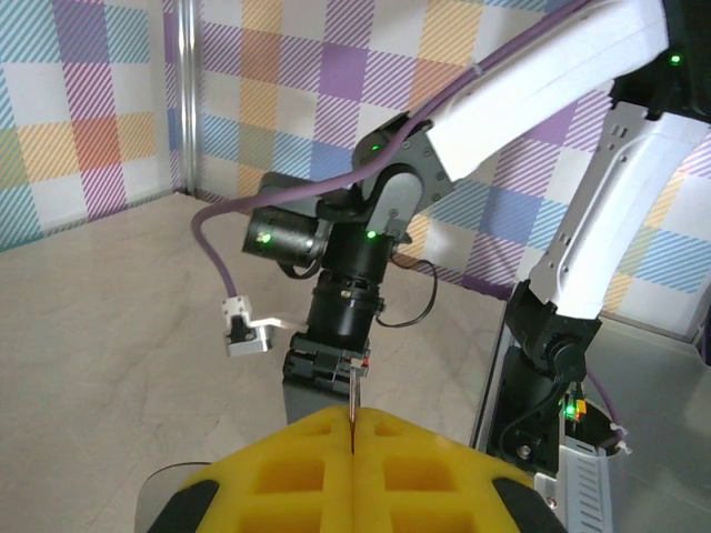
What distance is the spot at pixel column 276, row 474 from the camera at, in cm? ~7.2cm
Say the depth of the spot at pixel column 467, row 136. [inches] ~12.3in
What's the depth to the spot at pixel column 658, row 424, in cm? ~52.1cm
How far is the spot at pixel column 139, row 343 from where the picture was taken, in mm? ~517mm
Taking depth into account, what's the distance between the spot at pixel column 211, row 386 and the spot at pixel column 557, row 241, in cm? ~39.0cm
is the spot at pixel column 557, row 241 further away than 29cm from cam yes
